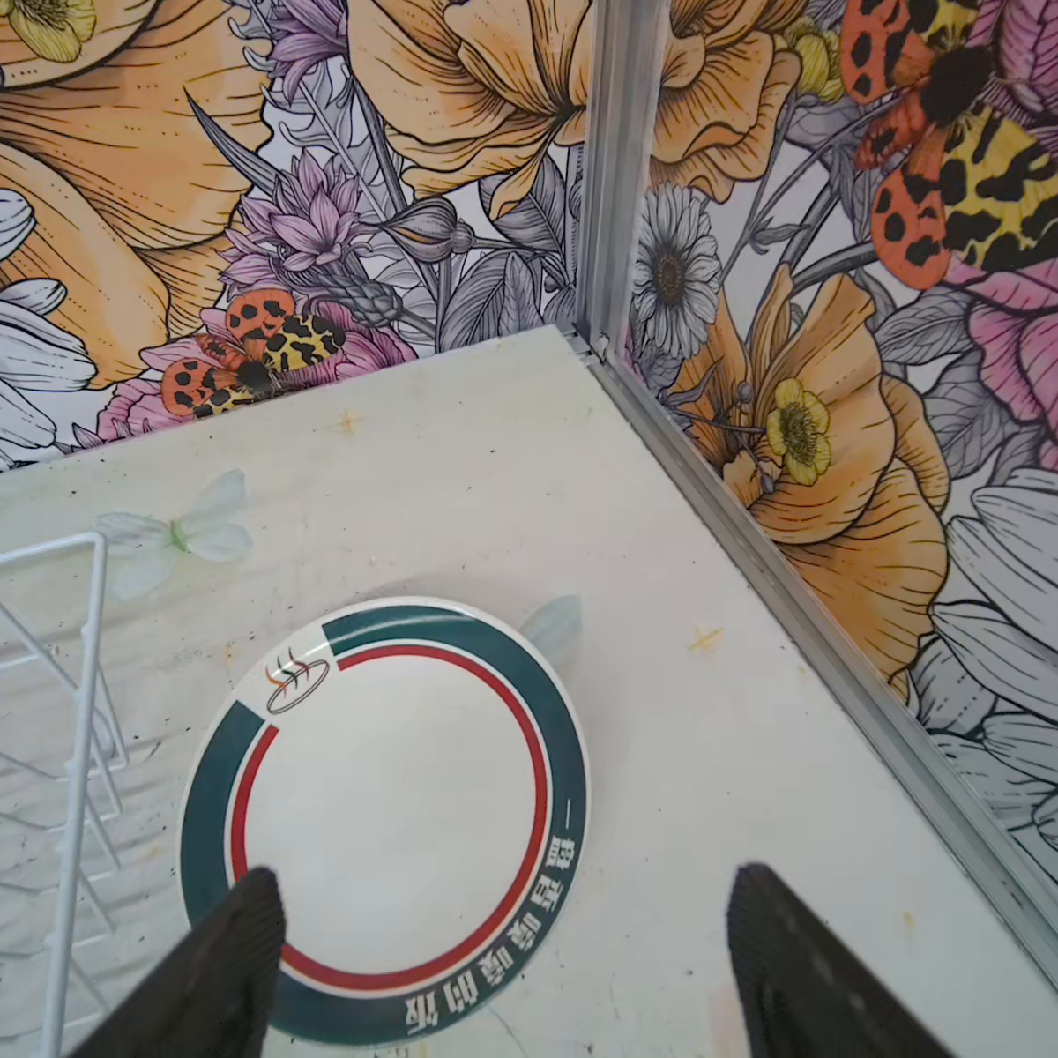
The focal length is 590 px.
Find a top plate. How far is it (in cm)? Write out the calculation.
Location: (391, 805)
Endpoints: (263, 657), (515, 977)
Apparent span = √((515 - 263)² + (977 - 657)²) = 407 px
Physical span ≈ 17.9 cm
Distance = focal length · physical span / apparent span = 590 · 17.9 / 407 = 25.9 cm
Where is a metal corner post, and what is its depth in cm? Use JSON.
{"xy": [611, 183], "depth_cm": 46.6}
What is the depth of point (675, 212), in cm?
44.1
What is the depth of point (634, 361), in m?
0.560
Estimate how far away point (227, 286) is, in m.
0.441
